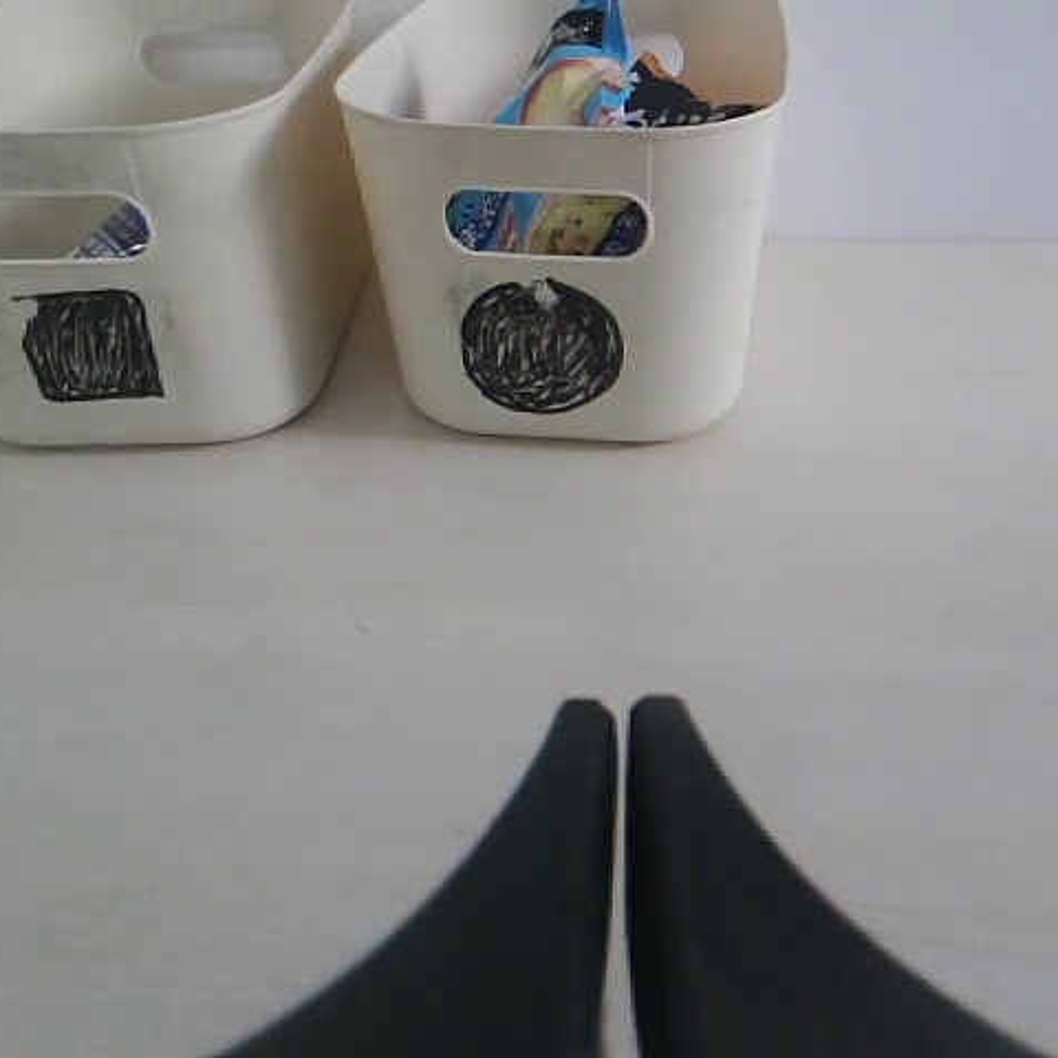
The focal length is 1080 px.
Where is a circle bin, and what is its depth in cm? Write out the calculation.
Pixel: (724, 265)
Edge pixels: (369, 221), (763, 221)
Apparent size = 763 - 369 = 394 px
Physical size ≈ 15.8 cm
Depth = focal length × physical size / apparent size = 1080 × 15.8 / 394 = 43.3 cm
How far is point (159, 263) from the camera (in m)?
0.420
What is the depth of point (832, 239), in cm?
66.3
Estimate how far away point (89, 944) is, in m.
0.284
